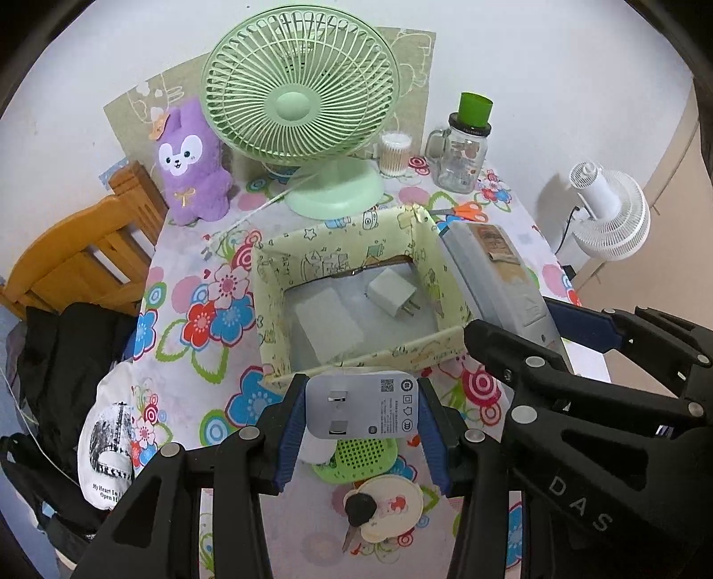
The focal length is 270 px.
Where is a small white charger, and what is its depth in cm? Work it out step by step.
Position in the image: (390, 290)
Endpoints: (374, 279), (409, 306)
Size in the image = √((409 − 374)² + (306 − 279)²) = 44 px
Actual size ≈ 5.2 cm
Distance = focal length × actual size ÷ size in the image = 270 × 5.2 ÷ 44 = 31.9 cm
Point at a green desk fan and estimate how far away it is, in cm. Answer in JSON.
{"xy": [301, 85], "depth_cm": 18.6}
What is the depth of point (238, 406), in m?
0.284
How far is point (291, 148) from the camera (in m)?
0.262
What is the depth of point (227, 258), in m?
0.385
